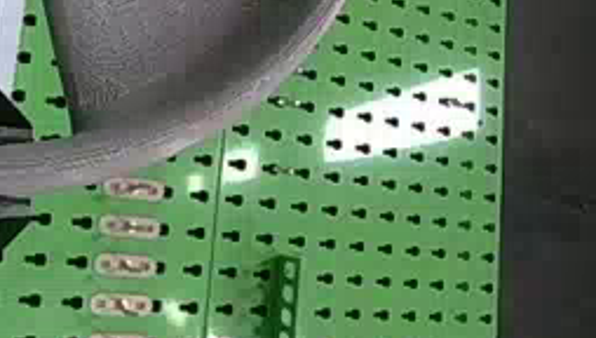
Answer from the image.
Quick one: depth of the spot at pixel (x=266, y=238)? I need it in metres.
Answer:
0.732 m.
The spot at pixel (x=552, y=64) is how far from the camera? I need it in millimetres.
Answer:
1073 mm.
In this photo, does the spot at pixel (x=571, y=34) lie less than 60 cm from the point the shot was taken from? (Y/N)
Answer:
N.
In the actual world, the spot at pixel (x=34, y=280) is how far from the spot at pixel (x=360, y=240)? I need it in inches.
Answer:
18.1 in.
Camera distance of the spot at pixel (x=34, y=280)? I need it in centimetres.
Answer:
58.3 cm.
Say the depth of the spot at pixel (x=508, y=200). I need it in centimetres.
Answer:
100.4 cm.
